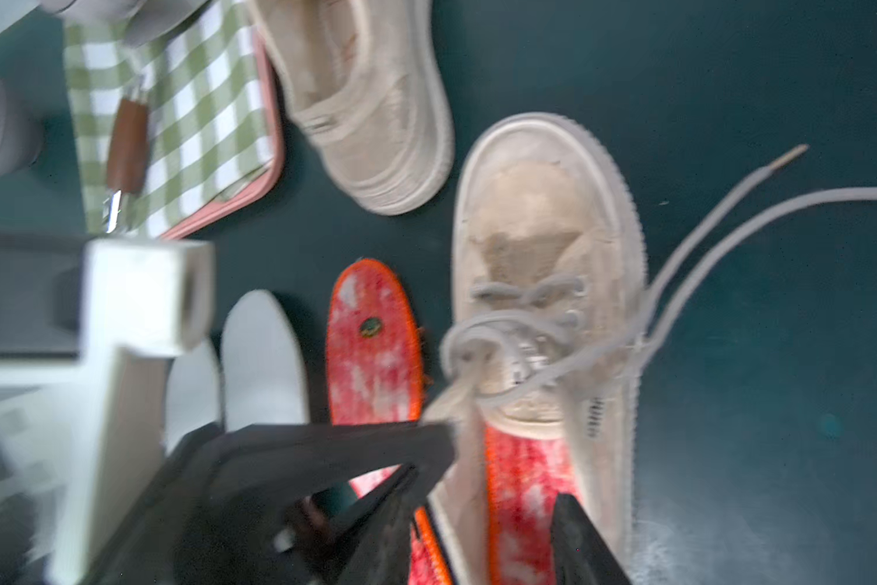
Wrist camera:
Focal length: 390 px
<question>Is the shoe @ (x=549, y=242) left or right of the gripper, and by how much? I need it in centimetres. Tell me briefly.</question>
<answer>Maybe 3.9 cm to the right.</answer>
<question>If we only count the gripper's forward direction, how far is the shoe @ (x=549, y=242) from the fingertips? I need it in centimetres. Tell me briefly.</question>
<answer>About 12.4 cm.</answer>
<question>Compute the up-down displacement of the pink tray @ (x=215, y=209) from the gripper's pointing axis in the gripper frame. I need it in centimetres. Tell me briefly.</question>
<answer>Target offset 0.6 cm up.</answer>
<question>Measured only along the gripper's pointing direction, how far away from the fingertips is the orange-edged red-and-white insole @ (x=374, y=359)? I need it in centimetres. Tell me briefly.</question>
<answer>About 15.6 cm.</answer>
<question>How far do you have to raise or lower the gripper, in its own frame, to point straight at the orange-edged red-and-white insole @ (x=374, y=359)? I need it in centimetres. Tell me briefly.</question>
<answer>Shift 6.3 cm down.</answer>
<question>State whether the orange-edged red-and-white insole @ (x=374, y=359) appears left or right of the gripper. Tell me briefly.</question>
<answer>I'm going with left.</answer>
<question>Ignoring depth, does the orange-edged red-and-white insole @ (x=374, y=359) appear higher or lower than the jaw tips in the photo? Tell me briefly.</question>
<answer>In the photo, the orange-edged red-and-white insole @ (x=374, y=359) appears higher than the jaw tips.</answer>
